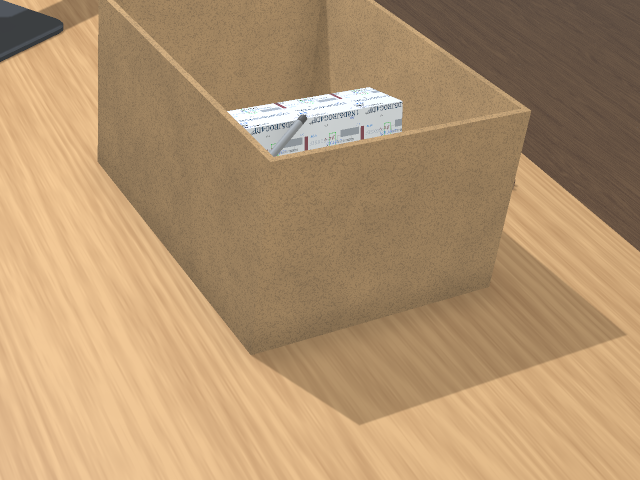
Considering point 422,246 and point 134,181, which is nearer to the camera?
point 422,246

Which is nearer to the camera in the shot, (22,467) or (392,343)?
(22,467)

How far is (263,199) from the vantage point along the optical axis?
1.03 metres

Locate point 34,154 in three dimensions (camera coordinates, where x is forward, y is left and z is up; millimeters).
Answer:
(1394, 349, 104)

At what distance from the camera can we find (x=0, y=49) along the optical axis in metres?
1.60

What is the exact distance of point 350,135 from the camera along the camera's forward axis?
1.22 metres

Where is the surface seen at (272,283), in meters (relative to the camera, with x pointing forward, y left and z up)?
(1.085, 0.045, -0.041)

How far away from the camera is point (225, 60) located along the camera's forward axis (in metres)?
1.41

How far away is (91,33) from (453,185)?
0.77m

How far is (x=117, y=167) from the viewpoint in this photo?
1340mm

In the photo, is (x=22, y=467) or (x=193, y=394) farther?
(x=193, y=394)

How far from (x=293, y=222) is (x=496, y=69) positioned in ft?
9.83

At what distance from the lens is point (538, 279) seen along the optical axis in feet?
4.23

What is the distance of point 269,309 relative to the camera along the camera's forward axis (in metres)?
1.10

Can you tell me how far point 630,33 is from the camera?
4.34 m

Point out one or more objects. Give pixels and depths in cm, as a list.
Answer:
- pen (288,135): 115.5 cm

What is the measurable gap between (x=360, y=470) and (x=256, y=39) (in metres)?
0.62

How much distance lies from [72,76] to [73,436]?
0.71m
